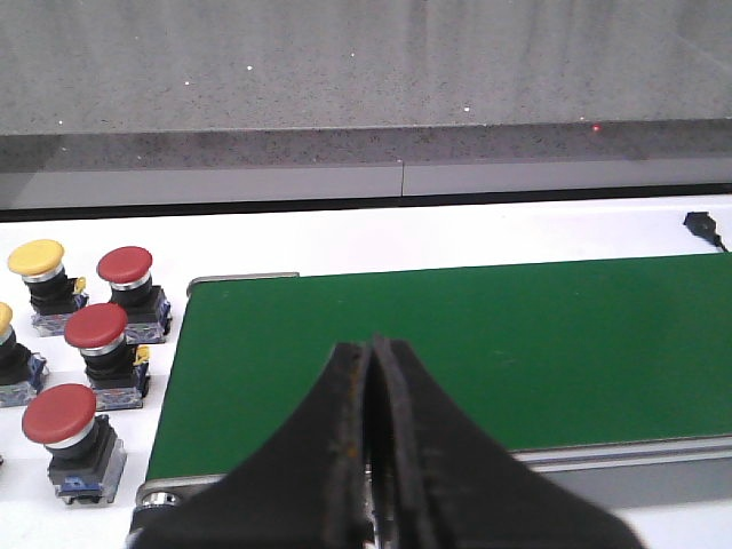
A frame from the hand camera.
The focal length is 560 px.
The point at (257,486) lies at roughly 0.065 m from the camera.
In this photo, of the point at (657,319) and the point at (247,261), the one closer to the camera is the point at (657,319).
For the point at (289,394) versus the point at (142,335), closer to the camera is the point at (289,394).
From the viewpoint of this photo, the point at (148,337) is 0.444 m away.
Measured from the camera, the point at (510,292) is 0.393 m away.
The vector from the point at (148,337) to the point at (510,292) has a length of 0.280 m.
